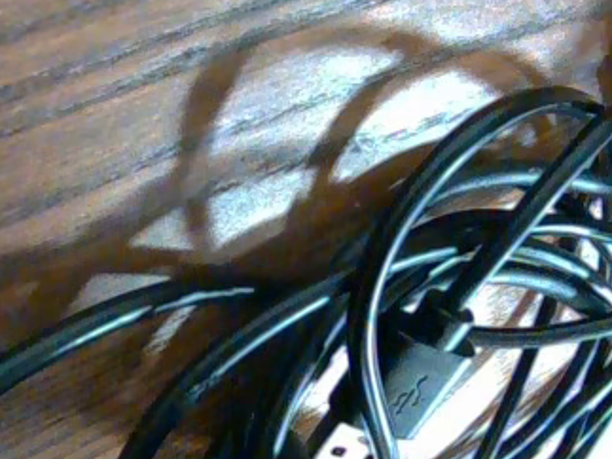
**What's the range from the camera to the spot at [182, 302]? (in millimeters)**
about 77 millimeters

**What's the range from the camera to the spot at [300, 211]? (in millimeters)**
about 85 millimeters

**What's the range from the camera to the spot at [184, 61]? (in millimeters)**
about 67 millimeters

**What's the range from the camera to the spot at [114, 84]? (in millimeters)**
about 63 millimeters

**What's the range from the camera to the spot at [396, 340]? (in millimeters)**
about 89 millimeters

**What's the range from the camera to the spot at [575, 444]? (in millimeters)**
about 158 millimeters

